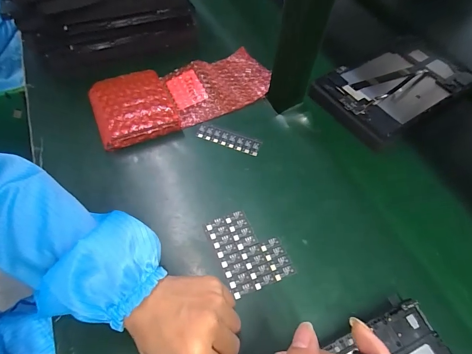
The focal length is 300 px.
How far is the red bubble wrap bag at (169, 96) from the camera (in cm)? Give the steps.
Endpoints: (95, 120), (269, 70)
Actual span ~ 28.3 cm
Span in pixels = sqrt((269 - 95)**2 + (120 - 70)**2) = 181 px
Distance = focal length * actual span / span in pixels = 300 * 28.3 / 181 = 46.9 cm
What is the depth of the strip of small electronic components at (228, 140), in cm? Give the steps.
Endpoints: (198, 128), (259, 149)
Actual span ~ 9.4 cm
Span in pixels = sqrt((259 - 198)**2 + (149 - 128)**2) = 65 px
Distance = focal length * actual span / span in pixels = 300 * 9.4 / 65 = 43.4 cm
